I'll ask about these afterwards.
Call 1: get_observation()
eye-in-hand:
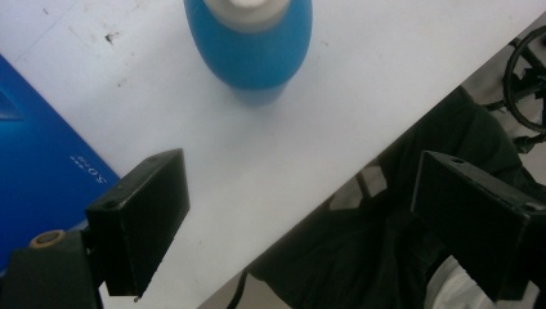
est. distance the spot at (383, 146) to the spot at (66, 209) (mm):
293
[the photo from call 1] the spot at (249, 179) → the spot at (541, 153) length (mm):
1304
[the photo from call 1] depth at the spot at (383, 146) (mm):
293
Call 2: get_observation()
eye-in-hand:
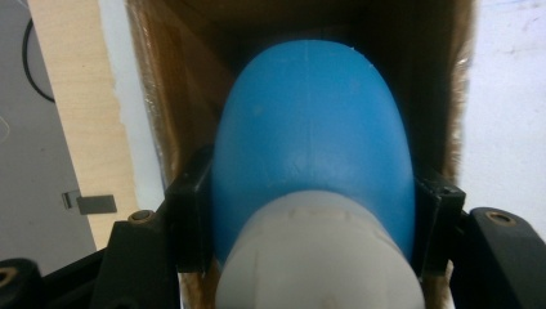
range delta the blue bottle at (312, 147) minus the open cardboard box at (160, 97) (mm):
-25
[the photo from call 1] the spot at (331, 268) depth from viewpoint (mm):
418
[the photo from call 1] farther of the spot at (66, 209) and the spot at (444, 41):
spot at (444, 41)
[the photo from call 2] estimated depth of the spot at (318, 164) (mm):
70
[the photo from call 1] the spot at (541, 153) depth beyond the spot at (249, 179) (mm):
773
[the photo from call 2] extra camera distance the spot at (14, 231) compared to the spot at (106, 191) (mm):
807
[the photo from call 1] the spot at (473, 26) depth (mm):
280
